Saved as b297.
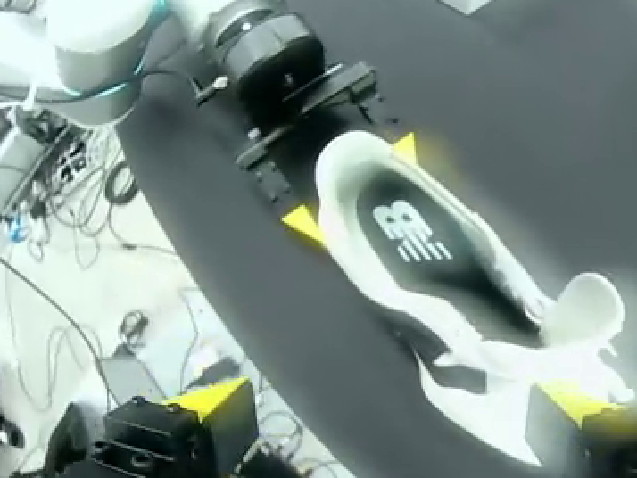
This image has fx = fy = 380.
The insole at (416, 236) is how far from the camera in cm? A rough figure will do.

It's roughly 25 cm from the lens.

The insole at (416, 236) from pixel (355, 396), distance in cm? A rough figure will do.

~14 cm

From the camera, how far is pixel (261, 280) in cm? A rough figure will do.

Somewhere near 32 cm.

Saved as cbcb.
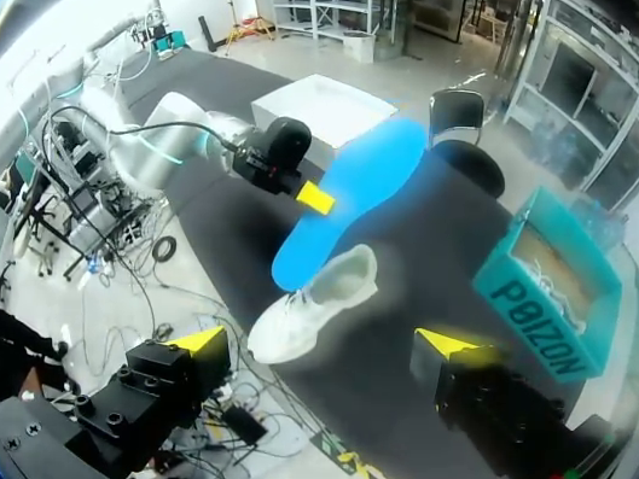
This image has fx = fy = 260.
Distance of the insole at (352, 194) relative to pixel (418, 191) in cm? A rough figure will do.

My estimate is 42 cm.

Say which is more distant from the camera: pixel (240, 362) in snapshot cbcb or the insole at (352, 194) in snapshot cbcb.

Looks like pixel (240, 362) in snapshot cbcb.

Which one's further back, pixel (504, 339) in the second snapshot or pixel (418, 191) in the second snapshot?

Pixel (418, 191) in the second snapshot, it's more distant.

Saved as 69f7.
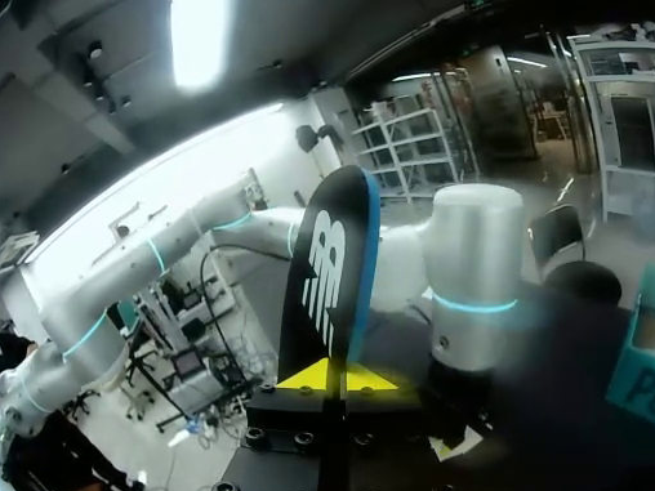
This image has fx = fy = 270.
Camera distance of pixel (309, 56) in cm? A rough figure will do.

I'd say 423 cm.

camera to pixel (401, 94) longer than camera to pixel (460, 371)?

yes

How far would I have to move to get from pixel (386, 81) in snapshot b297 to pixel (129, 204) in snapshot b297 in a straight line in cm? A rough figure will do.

I'd say 127 cm.

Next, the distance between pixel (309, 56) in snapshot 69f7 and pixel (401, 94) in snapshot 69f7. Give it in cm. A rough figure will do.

Somewhere around 189 cm.

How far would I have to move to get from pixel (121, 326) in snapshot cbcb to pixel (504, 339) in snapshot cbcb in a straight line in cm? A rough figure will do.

Roughly 193 cm.

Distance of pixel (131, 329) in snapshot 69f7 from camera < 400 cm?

yes

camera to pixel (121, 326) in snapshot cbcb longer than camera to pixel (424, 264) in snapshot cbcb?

yes

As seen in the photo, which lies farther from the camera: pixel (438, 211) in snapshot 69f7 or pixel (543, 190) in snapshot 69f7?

Pixel (543, 190) in snapshot 69f7, it's more distant.

